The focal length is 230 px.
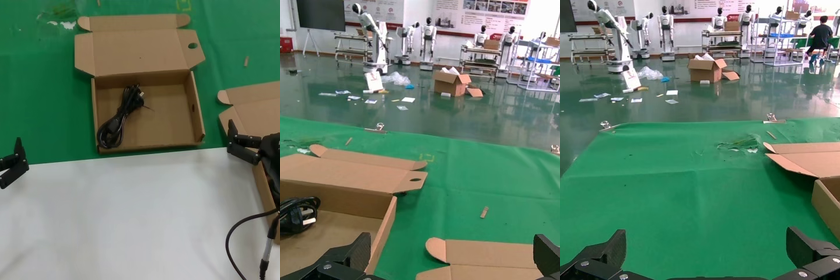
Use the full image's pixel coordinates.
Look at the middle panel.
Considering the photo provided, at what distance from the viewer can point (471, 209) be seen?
44.2 cm

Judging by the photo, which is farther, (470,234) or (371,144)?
(371,144)

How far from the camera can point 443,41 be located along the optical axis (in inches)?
224.91

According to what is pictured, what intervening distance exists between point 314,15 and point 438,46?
3.14 metres

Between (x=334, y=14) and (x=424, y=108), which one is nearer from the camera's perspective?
(x=424, y=108)

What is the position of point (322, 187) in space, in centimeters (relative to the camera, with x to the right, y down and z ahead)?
(-16.6, 8.1, 40.5)

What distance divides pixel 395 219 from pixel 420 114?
2850mm

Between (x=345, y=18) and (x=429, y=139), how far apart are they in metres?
6.46

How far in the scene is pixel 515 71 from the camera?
5.25m

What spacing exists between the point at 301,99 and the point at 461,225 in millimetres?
3587

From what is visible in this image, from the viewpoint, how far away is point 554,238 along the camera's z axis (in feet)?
1.24

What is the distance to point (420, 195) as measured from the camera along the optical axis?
477mm

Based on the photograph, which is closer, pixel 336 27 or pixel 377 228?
pixel 377 228

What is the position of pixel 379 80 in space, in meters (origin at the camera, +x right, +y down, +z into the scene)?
(-0.695, -1.034, 4.026)

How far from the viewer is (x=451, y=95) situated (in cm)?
406.5

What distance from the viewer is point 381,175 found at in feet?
1.58

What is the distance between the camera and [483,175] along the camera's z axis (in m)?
0.56
